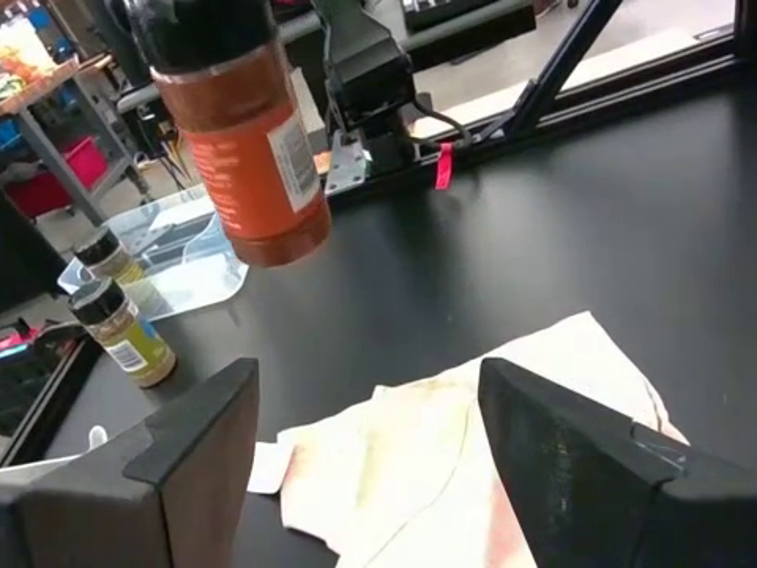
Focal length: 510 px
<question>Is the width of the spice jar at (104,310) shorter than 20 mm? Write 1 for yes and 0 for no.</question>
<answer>0</answer>
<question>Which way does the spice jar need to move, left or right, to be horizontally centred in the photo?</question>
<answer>right</answer>
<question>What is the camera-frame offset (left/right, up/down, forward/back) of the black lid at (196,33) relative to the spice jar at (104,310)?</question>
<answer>right: 148 mm, up: 95 mm and back: 279 mm</answer>
